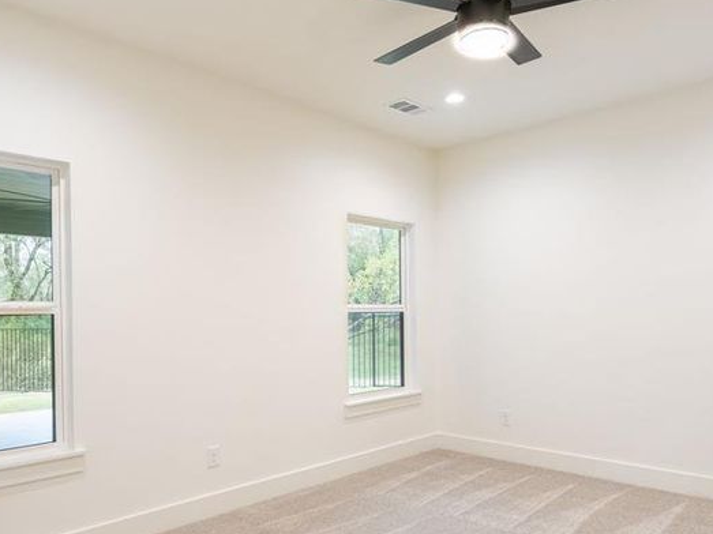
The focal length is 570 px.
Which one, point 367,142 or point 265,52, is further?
point 367,142

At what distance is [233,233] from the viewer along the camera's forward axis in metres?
3.70

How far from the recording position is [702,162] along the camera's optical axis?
3.97 metres

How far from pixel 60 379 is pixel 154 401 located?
518 mm

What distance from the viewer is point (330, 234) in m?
4.39

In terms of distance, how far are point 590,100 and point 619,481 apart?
2.77 metres

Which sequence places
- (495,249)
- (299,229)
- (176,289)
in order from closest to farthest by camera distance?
(176,289) → (299,229) → (495,249)

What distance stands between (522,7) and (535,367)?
3007mm

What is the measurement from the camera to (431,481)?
13.6ft

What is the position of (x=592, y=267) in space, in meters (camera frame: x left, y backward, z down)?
(-1.79, -4.44, 0.02)

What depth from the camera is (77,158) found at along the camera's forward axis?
3003 millimetres

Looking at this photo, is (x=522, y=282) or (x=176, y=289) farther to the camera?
(x=522, y=282)

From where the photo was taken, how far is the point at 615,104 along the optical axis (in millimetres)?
4364

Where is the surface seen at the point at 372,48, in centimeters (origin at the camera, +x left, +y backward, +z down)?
(-9, -337, -123)

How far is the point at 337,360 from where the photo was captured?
14.3ft

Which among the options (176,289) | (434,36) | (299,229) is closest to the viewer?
(434,36)

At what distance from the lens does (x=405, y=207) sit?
5085mm

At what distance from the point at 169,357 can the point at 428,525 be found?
1.82 m

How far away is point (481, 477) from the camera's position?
426 centimetres

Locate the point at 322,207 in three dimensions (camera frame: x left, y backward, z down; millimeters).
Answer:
(261, -4338, -432)

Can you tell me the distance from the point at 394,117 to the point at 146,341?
2541mm

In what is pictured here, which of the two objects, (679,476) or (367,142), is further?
(367,142)

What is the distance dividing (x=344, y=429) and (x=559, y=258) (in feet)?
7.14
